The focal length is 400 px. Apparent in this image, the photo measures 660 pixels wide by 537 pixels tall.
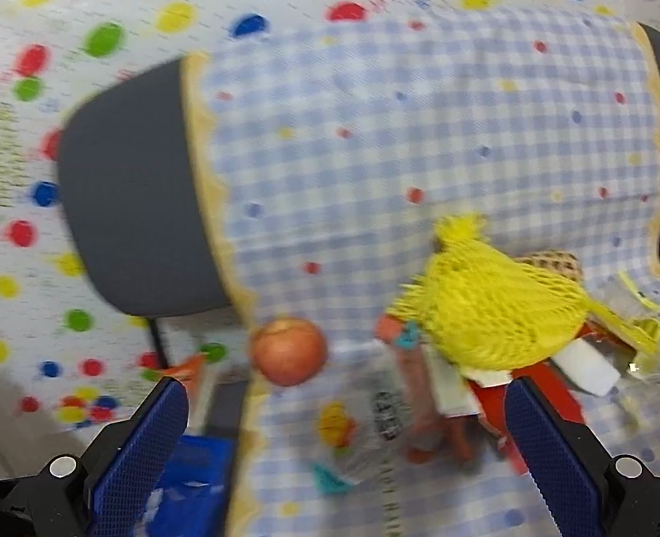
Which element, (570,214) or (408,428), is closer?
(408,428)

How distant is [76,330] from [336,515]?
0.50 metres

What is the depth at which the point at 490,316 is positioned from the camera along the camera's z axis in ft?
0.88

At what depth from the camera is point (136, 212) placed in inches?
15.35

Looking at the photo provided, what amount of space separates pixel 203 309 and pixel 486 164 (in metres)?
0.35

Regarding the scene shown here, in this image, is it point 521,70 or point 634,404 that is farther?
point 521,70

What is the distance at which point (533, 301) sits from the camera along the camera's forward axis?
0.928 feet

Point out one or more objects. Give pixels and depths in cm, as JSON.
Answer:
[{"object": "apple", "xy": [288, 352], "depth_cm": 40.2}, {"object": "wrapper", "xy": [380, 433], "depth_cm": 28.4}]

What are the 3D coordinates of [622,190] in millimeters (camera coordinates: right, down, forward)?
(365, -99, 399)

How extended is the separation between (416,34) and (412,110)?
8.6cm

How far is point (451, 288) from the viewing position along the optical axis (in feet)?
0.96

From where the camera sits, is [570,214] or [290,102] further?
[570,214]

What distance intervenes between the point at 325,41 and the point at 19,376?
0.73m

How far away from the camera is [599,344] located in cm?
31.6

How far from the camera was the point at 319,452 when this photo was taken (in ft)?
1.12

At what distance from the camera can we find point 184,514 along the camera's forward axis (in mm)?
291

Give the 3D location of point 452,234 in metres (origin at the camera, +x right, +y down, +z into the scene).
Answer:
(0.115, -0.032, 0.366)

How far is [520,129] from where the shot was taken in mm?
376
